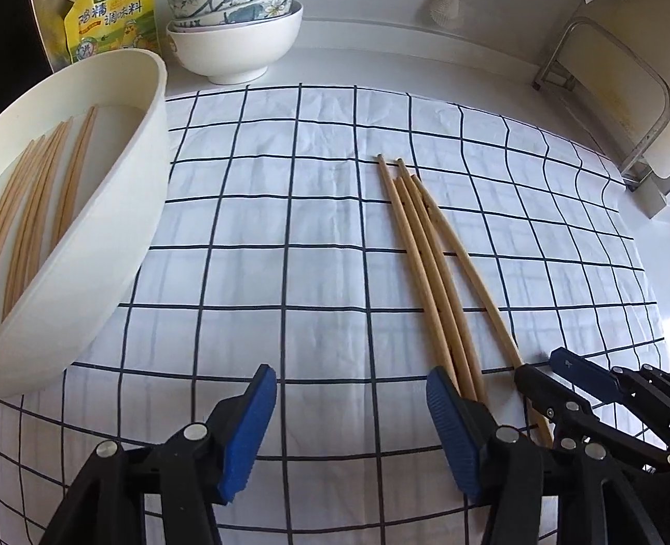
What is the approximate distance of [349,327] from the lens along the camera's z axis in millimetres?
169

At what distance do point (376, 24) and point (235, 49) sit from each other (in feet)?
0.684

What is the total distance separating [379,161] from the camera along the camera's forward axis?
0.229m

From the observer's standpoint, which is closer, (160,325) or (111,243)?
(111,243)

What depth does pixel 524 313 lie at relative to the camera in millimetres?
186

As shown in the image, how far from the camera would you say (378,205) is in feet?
0.694

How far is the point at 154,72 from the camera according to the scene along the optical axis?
6.27 inches

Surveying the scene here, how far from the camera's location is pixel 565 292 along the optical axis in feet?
0.641

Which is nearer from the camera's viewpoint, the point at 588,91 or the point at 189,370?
the point at 189,370

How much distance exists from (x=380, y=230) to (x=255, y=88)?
17.3 centimetres

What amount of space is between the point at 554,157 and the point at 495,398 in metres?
0.245

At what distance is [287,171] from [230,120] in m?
0.078

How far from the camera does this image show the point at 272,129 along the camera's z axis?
0.232 m

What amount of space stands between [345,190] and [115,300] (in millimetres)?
162

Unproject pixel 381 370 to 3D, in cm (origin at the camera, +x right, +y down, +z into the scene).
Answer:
(2.4, 5.1, 16.0)

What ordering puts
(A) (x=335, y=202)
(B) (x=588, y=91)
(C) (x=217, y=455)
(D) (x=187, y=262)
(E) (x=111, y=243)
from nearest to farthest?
(C) (x=217, y=455)
(E) (x=111, y=243)
(D) (x=187, y=262)
(A) (x=335, y=202)
(B) (x=588, y=91)

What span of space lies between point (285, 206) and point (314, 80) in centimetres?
18.2

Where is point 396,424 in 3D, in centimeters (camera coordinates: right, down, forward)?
(3.1, 7.7, 14.7)

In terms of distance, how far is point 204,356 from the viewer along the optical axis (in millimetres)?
154

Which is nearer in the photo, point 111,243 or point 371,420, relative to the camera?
point 111,243

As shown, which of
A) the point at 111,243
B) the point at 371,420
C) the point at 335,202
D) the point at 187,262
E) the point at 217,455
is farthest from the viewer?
the point at 335,202

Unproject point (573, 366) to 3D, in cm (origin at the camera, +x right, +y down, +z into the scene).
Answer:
(14.1, 5.4, 14.4)

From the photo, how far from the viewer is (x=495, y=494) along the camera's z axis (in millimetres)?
54
